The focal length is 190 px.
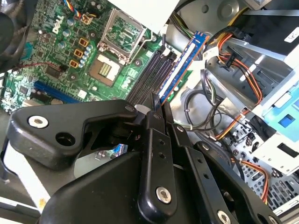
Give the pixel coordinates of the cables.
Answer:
(233, 52)

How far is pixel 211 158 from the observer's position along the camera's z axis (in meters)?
0.105

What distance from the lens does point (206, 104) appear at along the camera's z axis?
1.106 ft

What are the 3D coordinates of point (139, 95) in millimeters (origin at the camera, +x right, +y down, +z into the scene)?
(-15, -27, 307)

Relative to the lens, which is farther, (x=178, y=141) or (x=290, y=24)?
(x=290, y=24)

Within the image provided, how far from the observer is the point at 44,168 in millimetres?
65

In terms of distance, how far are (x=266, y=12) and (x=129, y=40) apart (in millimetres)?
171

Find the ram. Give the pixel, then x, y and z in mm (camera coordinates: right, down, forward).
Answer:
(184, 63), at (28, -38, 146)

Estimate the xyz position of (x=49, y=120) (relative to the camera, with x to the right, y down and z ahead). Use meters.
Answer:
(-0.040, 0.003, 0.074)

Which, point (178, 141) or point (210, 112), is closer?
point (178, 141)

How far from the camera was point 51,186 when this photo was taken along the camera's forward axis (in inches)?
2.37

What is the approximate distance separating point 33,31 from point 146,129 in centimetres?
26.0

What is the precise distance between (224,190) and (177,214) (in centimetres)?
4.0

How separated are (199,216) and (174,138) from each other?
0.051 meters

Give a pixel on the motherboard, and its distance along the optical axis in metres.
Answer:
(56,61), 0.283 metres

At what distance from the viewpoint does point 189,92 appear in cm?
32.1

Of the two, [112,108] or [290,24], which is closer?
[112,108]

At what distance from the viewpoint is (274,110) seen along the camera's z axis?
161mm

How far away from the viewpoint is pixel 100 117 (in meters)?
0.091

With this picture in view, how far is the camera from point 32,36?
0.264 meters
